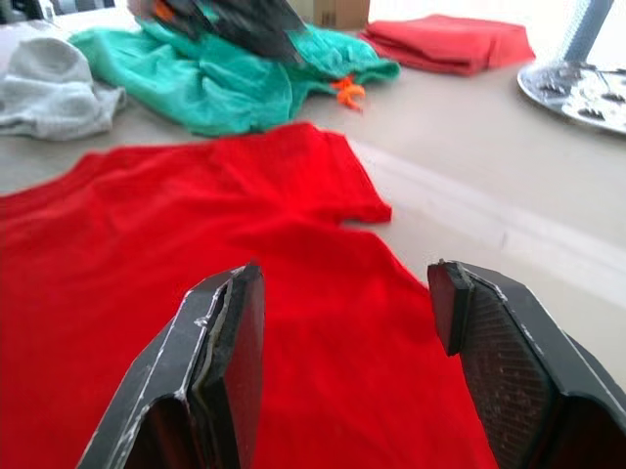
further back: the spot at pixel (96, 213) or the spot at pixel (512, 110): spot at pixel (512, 110)
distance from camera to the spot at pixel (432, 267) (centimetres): 10.1
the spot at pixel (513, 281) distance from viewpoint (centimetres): 7.7
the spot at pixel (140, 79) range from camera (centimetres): 37.9
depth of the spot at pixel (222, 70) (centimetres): 38.6
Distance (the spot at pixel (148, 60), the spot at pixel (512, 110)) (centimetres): 39.5
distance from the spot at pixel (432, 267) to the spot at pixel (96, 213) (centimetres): 23.0
